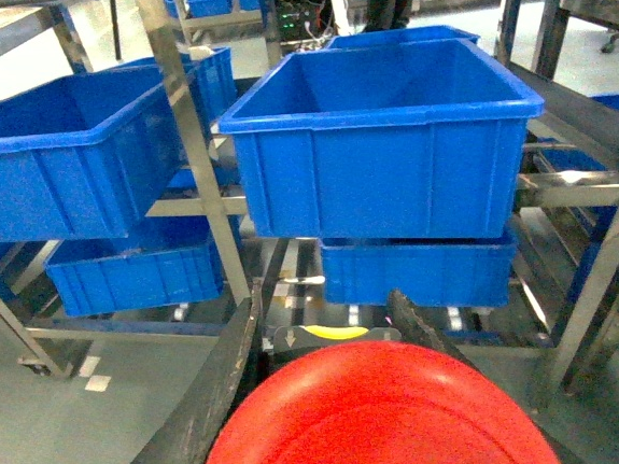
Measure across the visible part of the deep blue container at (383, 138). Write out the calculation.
Actual span ≈ 33.7 cm
Opposite edges: (231, 138), (523, 138)
Span in pixels = 523 − 231 = 292 px
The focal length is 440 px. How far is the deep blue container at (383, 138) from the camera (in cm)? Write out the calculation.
Distance from the camera = focal length × actual span ÷ span in pixels = 440 × 33.7 ÷ 292 = 50.8 cm
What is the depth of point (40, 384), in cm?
134.0
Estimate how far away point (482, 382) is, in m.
0.07
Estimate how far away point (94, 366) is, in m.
1.37
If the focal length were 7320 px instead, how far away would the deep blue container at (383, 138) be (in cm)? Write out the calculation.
Distance from the camera = focal length × actual span ÷ span in pixels = 7320 × 33.7 ÷ 292 = 844.8 cm
